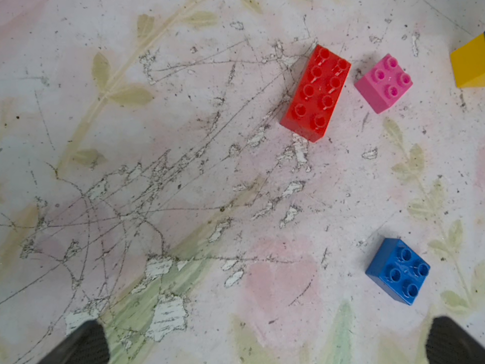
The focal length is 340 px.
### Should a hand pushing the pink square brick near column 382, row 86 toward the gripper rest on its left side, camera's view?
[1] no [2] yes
1

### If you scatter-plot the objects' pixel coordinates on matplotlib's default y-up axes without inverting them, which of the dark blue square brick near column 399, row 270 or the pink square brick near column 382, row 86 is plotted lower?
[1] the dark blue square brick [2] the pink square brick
2

